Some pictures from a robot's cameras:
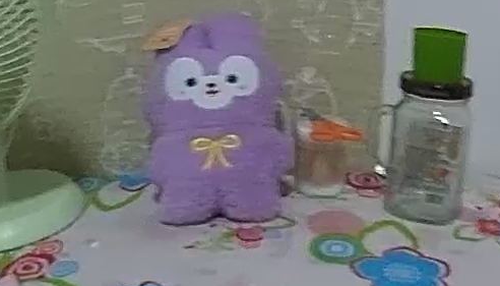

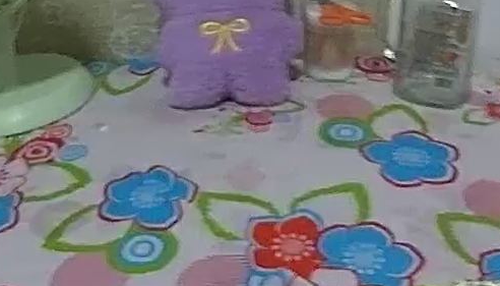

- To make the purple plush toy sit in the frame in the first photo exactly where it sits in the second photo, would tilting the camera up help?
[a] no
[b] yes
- a
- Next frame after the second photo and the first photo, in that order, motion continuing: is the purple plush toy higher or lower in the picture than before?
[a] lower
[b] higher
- a
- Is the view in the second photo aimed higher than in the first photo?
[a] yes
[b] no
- b
